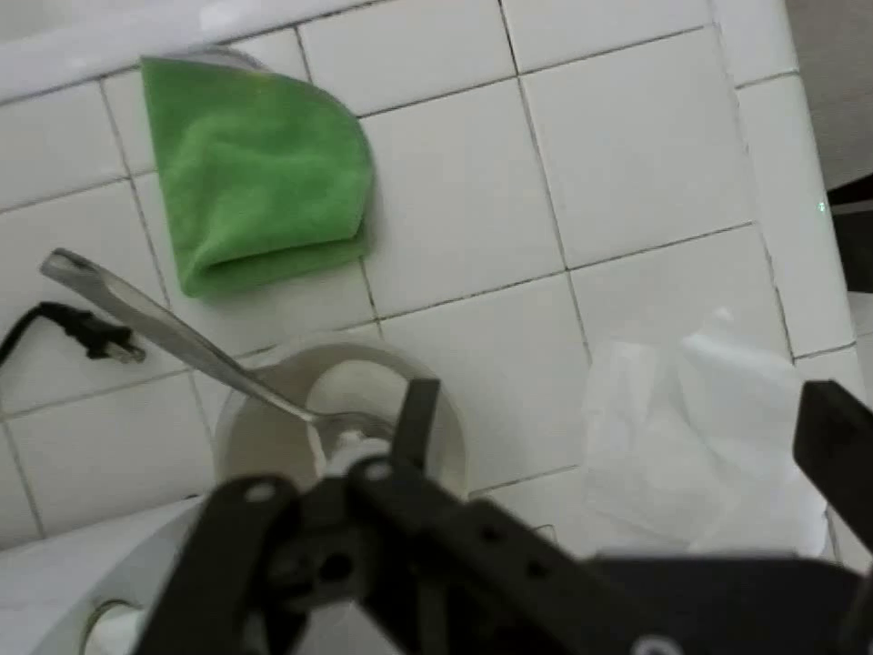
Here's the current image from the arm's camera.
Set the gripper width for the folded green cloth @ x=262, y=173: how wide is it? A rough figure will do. 11 centimetres or so.
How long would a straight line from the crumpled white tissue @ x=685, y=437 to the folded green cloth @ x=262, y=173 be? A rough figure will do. 26 centimetres
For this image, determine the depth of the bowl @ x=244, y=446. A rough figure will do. I'd estimate 34 centimetres.
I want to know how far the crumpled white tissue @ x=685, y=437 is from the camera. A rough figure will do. 34 centimetres or so.
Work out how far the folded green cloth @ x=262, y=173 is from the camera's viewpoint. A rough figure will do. Estimated at 35 centimetres.
